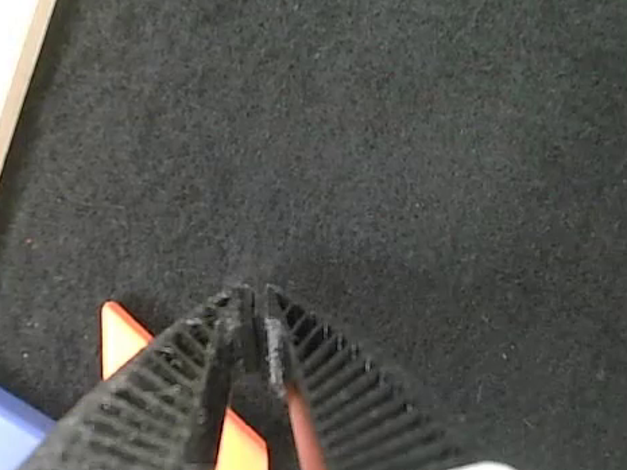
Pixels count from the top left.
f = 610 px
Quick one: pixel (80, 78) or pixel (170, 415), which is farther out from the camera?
pixel (80, 78)
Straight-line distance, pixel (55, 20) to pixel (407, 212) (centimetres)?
9.1 cm
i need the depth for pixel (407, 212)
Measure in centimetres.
14.5 cm
